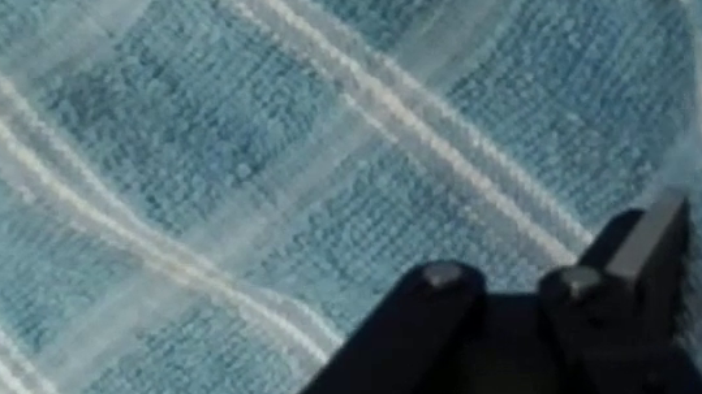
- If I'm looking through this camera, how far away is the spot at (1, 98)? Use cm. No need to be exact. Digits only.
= 20
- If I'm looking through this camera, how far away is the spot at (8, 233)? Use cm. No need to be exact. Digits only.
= 21
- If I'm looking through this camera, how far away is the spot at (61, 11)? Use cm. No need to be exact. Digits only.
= 18
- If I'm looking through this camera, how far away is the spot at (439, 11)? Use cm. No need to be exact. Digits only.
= 16
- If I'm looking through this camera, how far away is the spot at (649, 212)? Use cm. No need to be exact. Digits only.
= 14
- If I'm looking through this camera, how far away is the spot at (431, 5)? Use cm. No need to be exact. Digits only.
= 16
